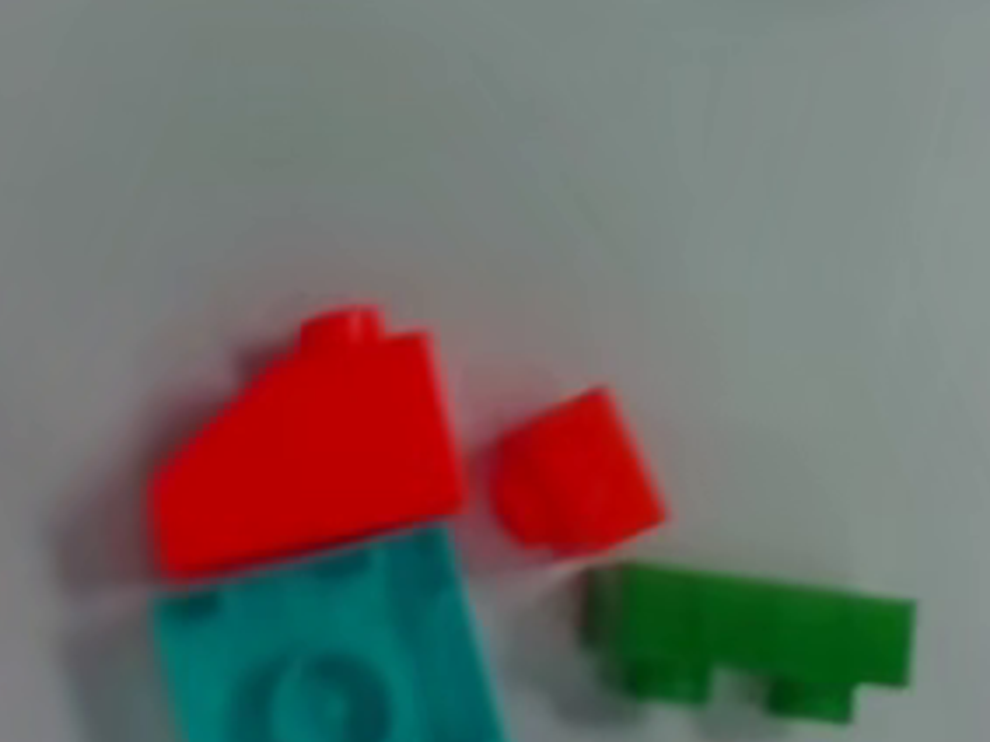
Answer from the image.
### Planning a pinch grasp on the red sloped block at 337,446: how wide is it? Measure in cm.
1.9cm

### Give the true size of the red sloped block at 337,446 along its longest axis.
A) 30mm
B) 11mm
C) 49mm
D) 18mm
A)

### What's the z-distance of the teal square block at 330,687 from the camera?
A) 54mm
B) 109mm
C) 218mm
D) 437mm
C)

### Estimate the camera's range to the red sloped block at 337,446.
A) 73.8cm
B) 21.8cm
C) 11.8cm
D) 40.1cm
B)

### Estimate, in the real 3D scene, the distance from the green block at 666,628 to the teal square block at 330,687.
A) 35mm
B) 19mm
A)

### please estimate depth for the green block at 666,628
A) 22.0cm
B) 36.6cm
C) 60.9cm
A)

